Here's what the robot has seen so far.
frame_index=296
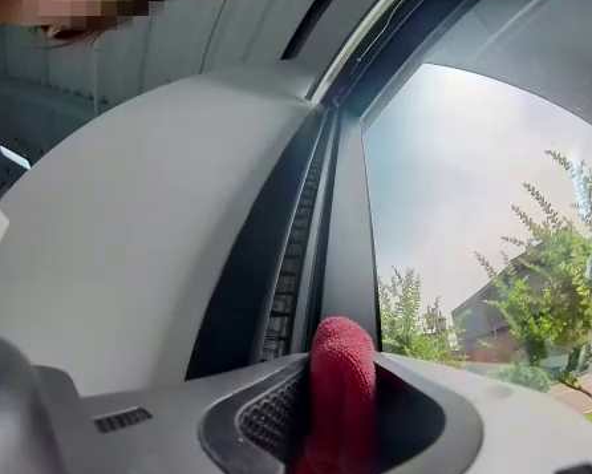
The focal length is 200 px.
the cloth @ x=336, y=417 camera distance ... 6.4 centimetres
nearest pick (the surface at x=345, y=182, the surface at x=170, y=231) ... The surface at x=170, y=231
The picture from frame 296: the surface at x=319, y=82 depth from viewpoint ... 46.1 centimetres
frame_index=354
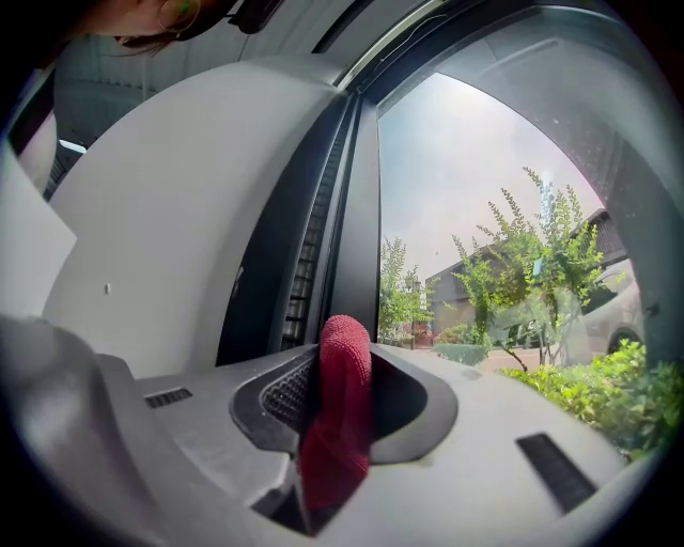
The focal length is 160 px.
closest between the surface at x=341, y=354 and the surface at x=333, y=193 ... The surface at x=341, y=354
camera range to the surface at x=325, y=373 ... 7.7 centimetres
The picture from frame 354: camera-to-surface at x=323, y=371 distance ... 7.8 centimetres
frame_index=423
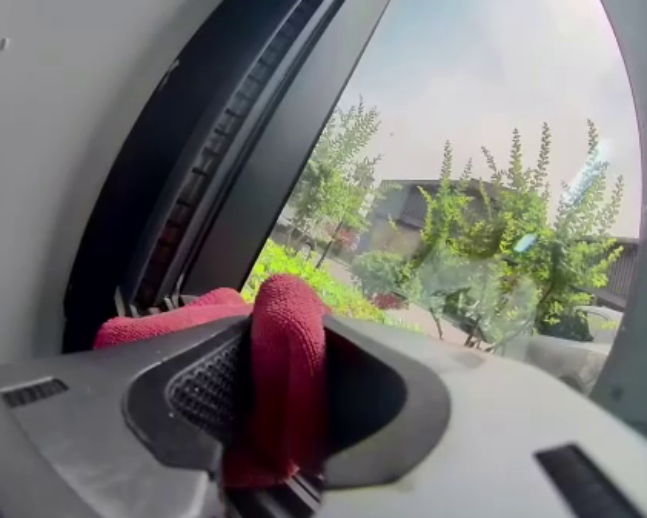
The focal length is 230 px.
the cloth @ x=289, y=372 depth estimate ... 8.2 centimetres
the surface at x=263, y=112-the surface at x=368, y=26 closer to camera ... The surface at x=263, y=112
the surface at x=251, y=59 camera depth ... 10.7 centimetres
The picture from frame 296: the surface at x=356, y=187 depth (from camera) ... 24.2 centimetres
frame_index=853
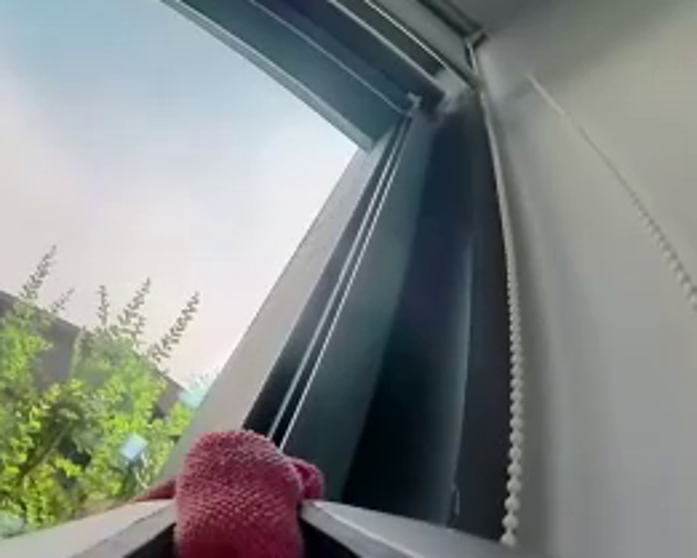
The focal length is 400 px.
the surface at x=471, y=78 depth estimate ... 51.5 centimetres
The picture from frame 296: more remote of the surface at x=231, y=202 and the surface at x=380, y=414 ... The surface at x=231, y=202
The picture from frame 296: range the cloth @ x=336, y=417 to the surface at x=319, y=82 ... 62.1 centimetres
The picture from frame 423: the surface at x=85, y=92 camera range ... 7.1 centimetres
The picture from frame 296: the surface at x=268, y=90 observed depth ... 43.3 centimetres
